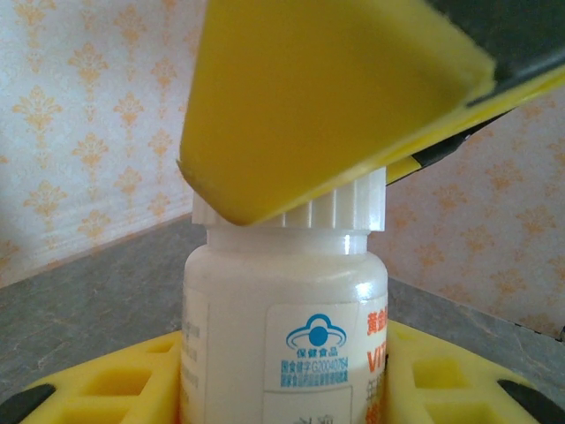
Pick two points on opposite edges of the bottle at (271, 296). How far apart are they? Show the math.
Physical size ≈ 3.9 cm
Opposite edges: (183, 296), (387, 296)
Size in the image = 387 - 183 = 204 px
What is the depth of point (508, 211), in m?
0.60
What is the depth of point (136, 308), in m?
0.45
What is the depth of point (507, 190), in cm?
59.8
